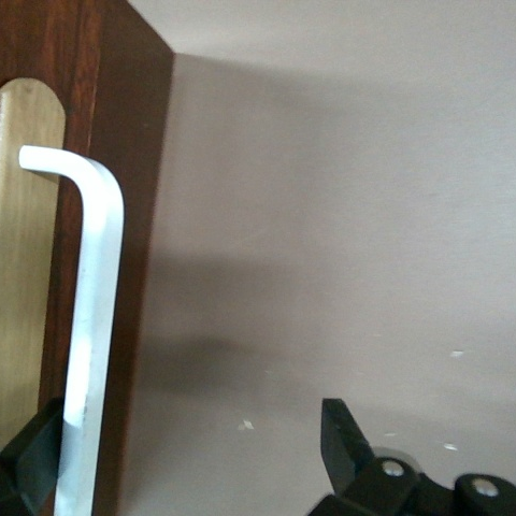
Estimate how far the white handle sits to the left or right of the gripper tips. Measure in m. A rough figure will do. Return JSON. Use signs: + is left.
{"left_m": 0.03}
Looking at the wrist feed, should the fingers be moved up or down to point at the white handle? Return JSON.
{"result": "up"}
How far from the camera would you say the white handle is? Measure in m. A rough figure will do. Return JSON.
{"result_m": 0.13}
